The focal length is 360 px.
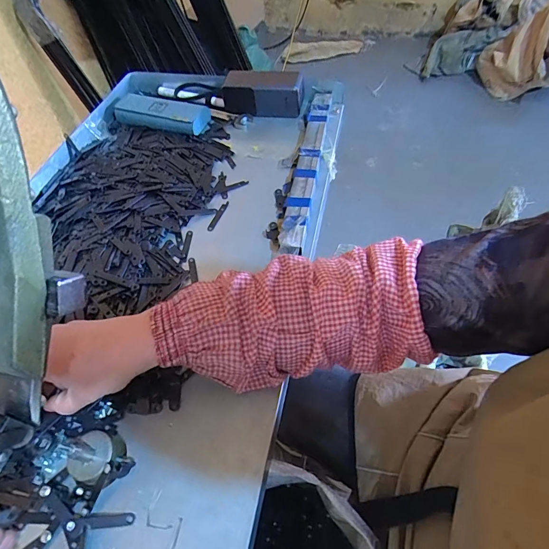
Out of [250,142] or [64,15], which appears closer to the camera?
[250,142]

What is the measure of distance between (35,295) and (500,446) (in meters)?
0.30

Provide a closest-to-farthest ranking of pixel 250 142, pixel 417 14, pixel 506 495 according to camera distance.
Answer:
pixel 506 495
pixel 250 142
pixel 417 14

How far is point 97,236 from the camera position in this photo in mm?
465

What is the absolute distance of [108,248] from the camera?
0.45 metres

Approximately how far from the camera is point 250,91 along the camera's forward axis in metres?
0.58

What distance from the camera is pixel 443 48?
2014 millimetres

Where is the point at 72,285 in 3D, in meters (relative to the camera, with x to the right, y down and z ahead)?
(-0.112, 0.006, 0.202)

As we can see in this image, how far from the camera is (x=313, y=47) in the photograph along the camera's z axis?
214.8 centimetres

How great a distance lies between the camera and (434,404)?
0.51 m

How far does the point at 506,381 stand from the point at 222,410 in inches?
9.75

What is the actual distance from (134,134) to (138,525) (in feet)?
1.80

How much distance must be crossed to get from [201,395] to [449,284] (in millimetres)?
248

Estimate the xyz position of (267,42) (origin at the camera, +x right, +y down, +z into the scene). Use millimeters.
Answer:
(-40, -1355, 2118)

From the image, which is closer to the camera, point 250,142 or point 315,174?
point 315,174

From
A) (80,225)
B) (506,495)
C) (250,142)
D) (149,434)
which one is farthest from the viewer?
(250,142)

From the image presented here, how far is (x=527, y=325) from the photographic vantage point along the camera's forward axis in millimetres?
260

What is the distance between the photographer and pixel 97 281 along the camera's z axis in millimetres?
423

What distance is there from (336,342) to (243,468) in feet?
0.45

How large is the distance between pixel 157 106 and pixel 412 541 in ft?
2.33

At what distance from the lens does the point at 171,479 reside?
31.8cm

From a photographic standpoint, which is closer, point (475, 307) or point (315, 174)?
point (475, 307)

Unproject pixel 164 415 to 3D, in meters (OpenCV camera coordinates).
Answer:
(-0.106, 0.136, 0.350)
